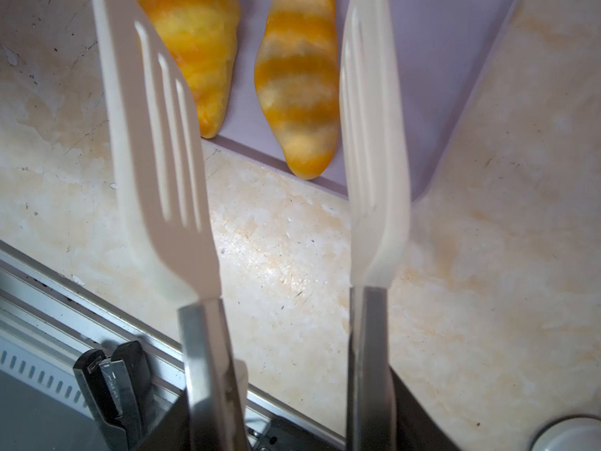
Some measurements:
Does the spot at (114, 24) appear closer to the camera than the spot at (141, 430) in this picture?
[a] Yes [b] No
a
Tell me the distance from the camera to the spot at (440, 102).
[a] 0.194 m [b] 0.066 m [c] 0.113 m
a
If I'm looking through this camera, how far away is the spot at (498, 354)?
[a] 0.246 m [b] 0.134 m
a
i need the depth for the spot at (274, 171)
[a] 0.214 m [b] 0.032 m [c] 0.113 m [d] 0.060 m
a
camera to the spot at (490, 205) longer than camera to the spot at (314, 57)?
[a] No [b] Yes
b
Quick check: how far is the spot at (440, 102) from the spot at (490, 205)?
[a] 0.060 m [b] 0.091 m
b
